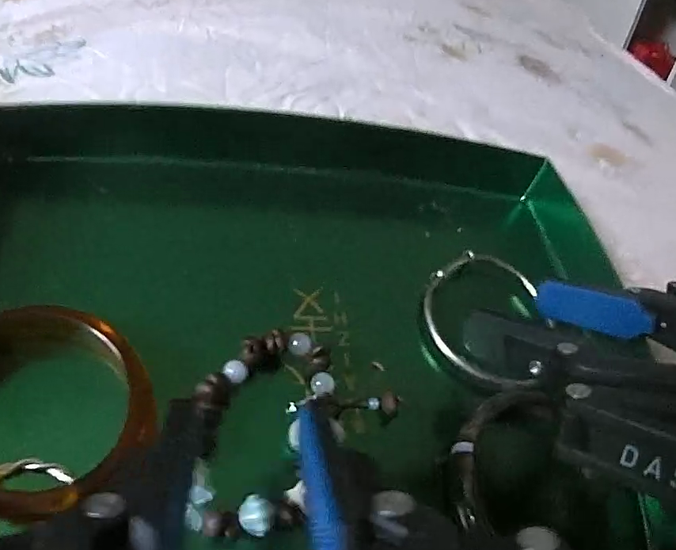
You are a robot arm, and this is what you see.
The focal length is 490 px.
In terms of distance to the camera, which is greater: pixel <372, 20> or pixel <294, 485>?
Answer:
pixel <372, 20>
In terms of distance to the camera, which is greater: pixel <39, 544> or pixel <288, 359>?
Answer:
pixel <288, 359>
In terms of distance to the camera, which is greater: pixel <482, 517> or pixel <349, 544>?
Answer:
pixel <482, 517>
